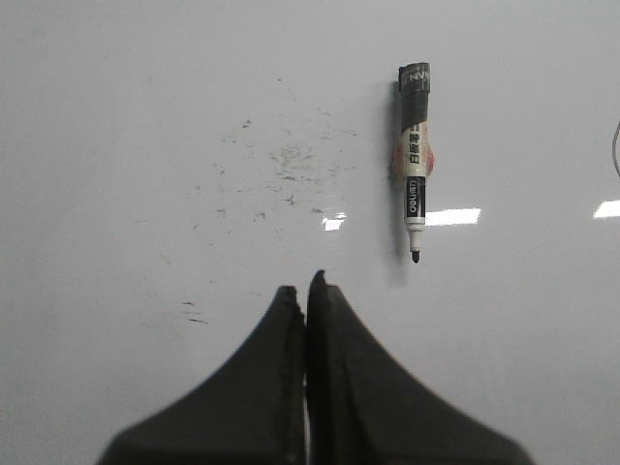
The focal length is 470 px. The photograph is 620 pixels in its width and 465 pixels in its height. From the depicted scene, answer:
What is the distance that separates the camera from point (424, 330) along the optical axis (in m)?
0.337

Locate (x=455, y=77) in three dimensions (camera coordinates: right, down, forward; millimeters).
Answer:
(108, -100, 356)

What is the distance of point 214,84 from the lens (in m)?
0.350

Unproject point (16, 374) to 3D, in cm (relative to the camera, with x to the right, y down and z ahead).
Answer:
(-20.2, 11.2, 32.9)

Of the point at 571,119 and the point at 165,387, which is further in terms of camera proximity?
the point at 571,119

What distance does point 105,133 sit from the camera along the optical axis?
34.5cm

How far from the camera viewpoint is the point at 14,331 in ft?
1.087

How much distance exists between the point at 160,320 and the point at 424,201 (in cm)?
20.1

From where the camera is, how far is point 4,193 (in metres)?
0.339

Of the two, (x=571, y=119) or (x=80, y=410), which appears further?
(x=571, y=119)

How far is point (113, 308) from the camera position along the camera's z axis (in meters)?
0.334

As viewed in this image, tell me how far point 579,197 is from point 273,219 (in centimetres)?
22.3

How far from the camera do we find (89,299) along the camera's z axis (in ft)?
1.096

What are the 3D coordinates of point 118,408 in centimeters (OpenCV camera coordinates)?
(-13.2, 13.6, 32.9)

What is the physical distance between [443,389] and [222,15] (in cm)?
31.3

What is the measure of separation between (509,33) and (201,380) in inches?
13.30

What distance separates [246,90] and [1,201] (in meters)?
0.190

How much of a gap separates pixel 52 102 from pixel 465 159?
302 mm

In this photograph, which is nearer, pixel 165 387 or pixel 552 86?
pixel 165 387

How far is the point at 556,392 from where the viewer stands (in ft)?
1.099

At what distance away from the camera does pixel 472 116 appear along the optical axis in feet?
1.159
